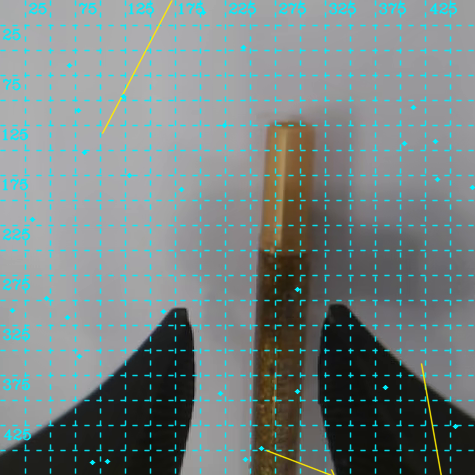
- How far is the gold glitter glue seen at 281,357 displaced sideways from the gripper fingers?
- Right 0.8 centimetres.
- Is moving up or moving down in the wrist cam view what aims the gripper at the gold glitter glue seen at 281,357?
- Down.
